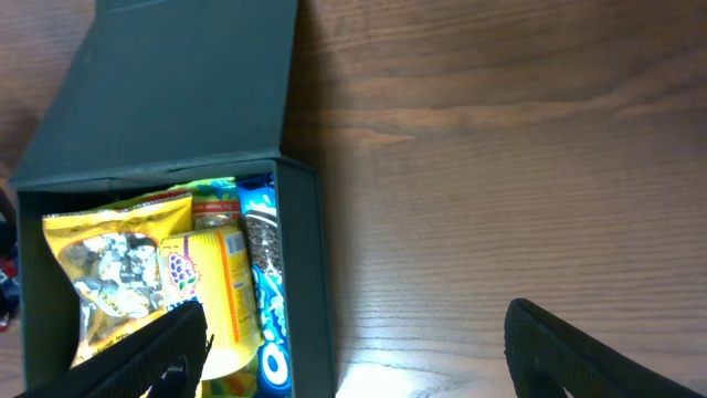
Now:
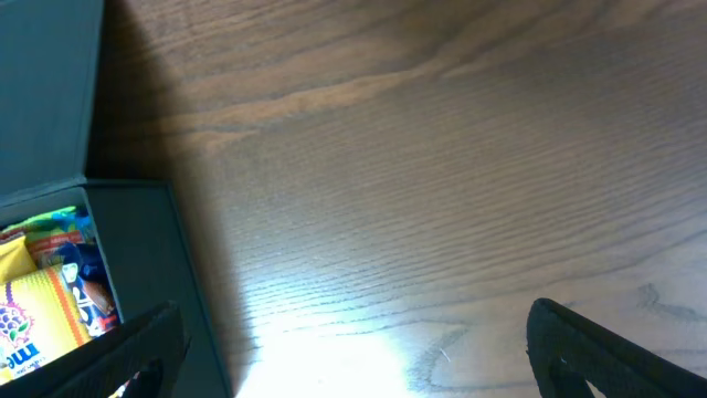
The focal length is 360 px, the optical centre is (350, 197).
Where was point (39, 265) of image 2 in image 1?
[193, 227]
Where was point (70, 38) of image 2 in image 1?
[265, 25]
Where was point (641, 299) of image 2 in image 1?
out of view
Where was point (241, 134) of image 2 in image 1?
[396, 137]
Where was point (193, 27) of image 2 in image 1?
[369, 30]
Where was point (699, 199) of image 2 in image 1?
out of view
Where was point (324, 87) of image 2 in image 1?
[488, 106]
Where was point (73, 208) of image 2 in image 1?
[232, 179]
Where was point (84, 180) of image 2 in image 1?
[278, 154]
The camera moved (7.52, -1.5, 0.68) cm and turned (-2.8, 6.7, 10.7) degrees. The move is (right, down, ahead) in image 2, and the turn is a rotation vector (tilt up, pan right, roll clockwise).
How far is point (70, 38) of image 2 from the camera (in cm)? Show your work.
In image 1: (265, 25)
Lens distortion: small
Corrected for the turn = (265, 25) rotated by (2.8, -6.7, -10.7) degrees = (182, 20)
Shift in x = 182 - 70 = 112 px
Pixels from centre = 182 - 350 = -168 px
Depth = (focal length · move right - pixels from centre · move ahead) / shift = (360 · 7.52 - (-168) · 0.68) / 112 = (2707.2 - (-114.24)) / 112 = 2821.44 / 112 = 25.2 cm
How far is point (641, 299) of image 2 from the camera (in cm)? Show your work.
In image 1: out of view, so can't triangulate
Estimated depth ≈ 25.5 cm
